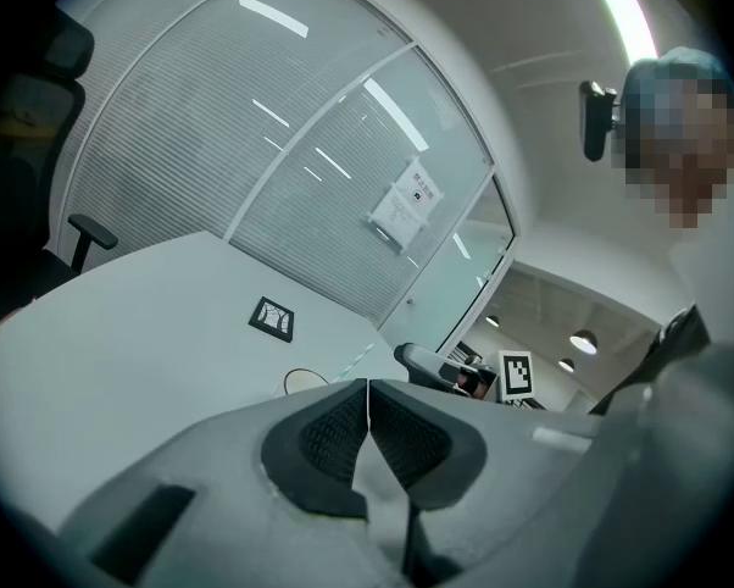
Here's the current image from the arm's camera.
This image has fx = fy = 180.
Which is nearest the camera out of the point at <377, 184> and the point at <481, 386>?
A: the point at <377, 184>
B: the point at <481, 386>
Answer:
B: the point at <481, 386>
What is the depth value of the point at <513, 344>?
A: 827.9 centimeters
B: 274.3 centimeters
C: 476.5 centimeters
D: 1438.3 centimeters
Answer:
C: 476.5 centimeters
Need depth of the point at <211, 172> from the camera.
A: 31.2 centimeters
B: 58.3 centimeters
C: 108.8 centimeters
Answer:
B: 58.3 centimeters
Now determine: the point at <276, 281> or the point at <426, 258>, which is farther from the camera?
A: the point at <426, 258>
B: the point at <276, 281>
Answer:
A: the point at <426, 258>
